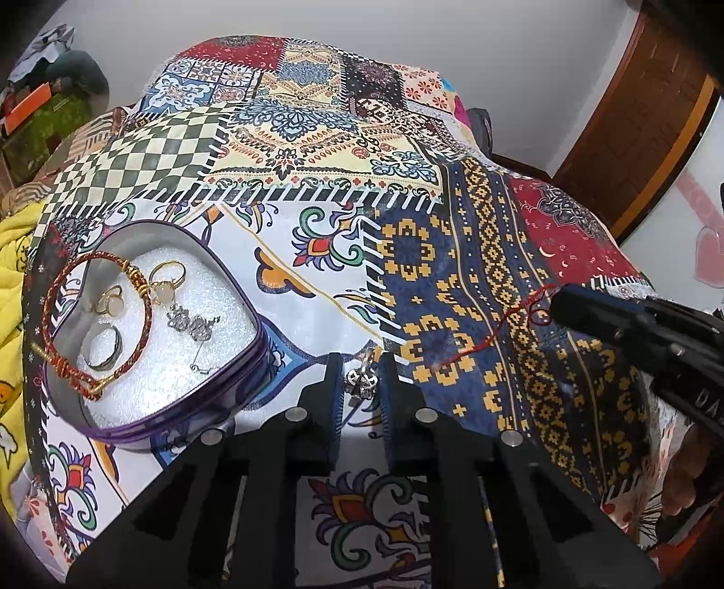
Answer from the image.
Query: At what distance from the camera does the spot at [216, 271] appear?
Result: about 10.4cm
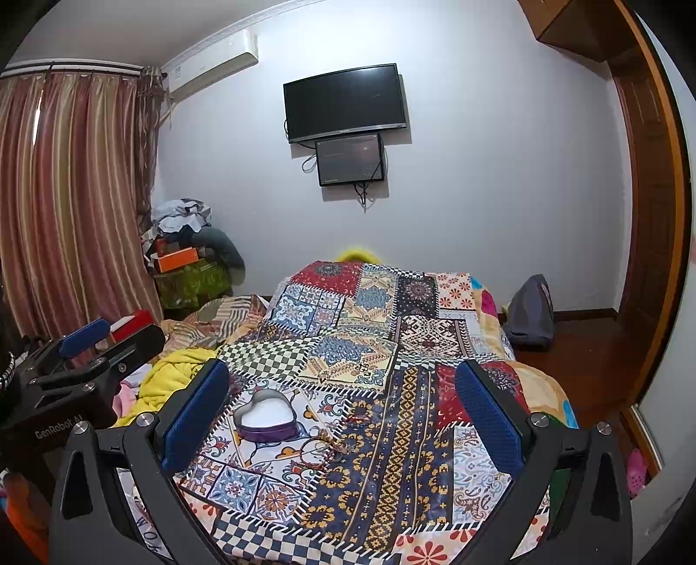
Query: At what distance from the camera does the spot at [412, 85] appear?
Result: about 121.1cm
